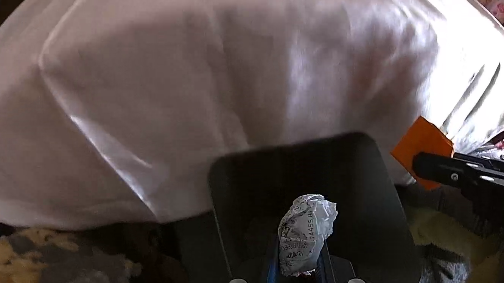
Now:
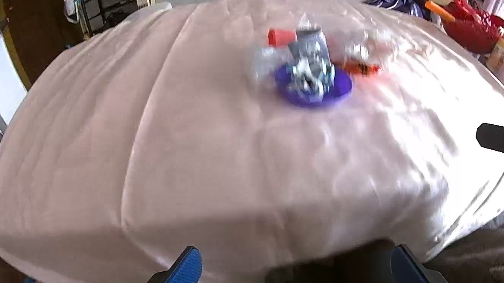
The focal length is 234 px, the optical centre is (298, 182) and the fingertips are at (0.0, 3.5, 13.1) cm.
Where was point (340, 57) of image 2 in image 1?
out of view
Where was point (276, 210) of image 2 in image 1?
[210, 6]
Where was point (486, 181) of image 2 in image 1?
[480, 68]
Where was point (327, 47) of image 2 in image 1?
out of view
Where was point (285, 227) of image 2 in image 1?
[224, 48]
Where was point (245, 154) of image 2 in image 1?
out of view
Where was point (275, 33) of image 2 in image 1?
out of view
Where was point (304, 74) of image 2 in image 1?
out of view
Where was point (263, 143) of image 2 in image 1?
out of view
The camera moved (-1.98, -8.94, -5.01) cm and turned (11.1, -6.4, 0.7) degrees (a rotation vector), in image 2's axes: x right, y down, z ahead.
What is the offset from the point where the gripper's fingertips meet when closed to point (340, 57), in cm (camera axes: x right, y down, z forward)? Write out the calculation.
Match in image 1: out of view, so can't triangulate
Depth ≈ 20.6 cm
Right of the camera ≈ 4.2 cm
Down from the camera ≈ -12.5 cm
Offset = (right, down, depth) − fingertips = (4.2, -12.5, 20.6) − (0.0, 3.5, 13.1) = (4.2, -16.0, 7.5) cm
Between the fingers? no
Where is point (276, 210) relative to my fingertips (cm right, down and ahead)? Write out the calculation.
Match in image 1: (210, 6)
Lens distortion: too large to triangulate
Depth ≈ 15.7 cm
Right of the camera = (x − centre x) × depth / focal length = (276 − 298) × 15.7 / 234 = -1.5 cm
Down from the camera = (y − centre y) × depth / focal length = (210 − 182) × 15.7 / 234 = 1.9 cm
Offset = (right, down, depth) − fingertips = (-1.5, 1.9, 15.7) − (0.0, 3.5, 13.1) = (-1.5, -1.6, 2.6) cm
Between the fingers? no
